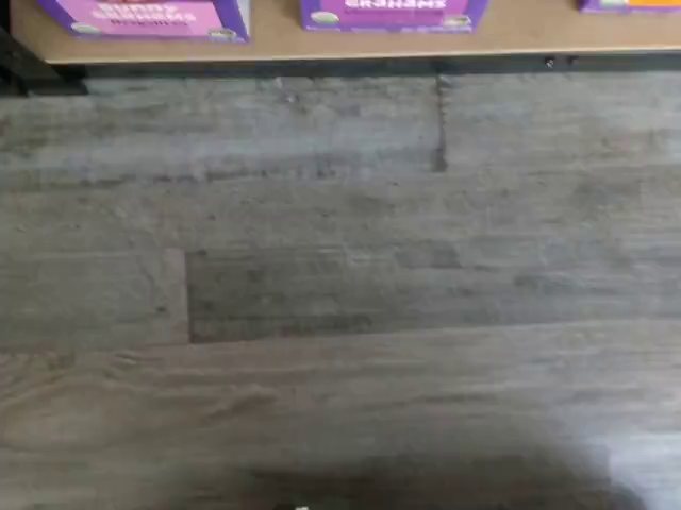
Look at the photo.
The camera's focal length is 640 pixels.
Operator: Distance of the point at x=292, y=177 relative to the point at x=190, y=353?
[A] 4.3 inches
[B] 7.2 inches
Robot: B
Operator: Compute the depth of the point at x=332, y=340 in camera coordinates.
[A] 22.7 inches
[B] 39.6 inches
Robot: A
Operator: Checking: how far is the point at x=514, y=72 from my camera right now?
[A] 43.6 inches
[B] 23.4 inches
Robot: B
Operator: Can you tell how far the point at x=292, y=177 is from the camera?
[A] 103.6 inches
[B] 48.8 inches
[C] 10.8 inches
[D] 23.0 inches
Robot: D
